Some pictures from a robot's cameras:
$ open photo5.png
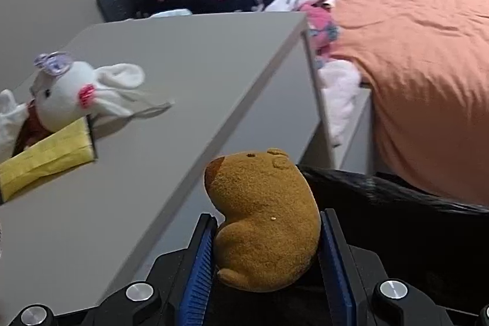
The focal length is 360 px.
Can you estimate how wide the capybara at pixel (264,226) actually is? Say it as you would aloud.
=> Thirty millimetres
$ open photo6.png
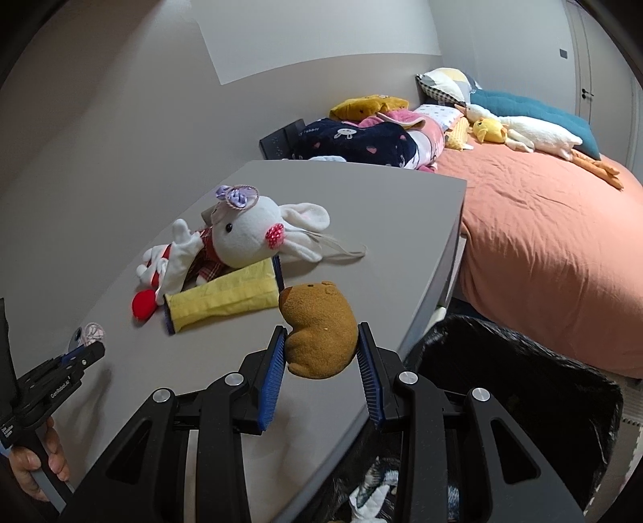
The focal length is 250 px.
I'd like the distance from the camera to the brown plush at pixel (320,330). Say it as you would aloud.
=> One hundred four millimetres
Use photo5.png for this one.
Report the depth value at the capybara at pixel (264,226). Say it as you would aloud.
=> One hundred two millimetres
